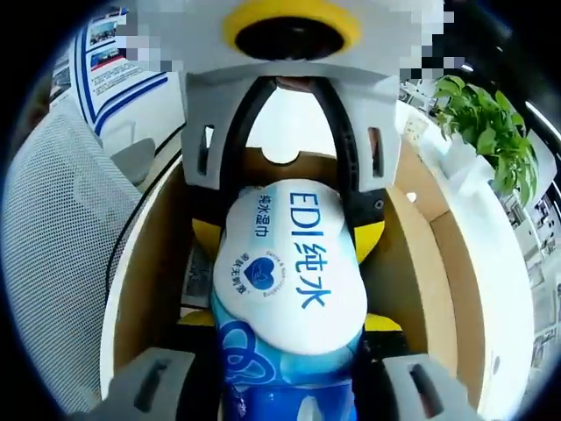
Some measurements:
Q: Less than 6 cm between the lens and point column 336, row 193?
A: No
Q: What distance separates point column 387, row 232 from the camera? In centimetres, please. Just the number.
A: 11.4
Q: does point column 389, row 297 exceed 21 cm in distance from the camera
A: No
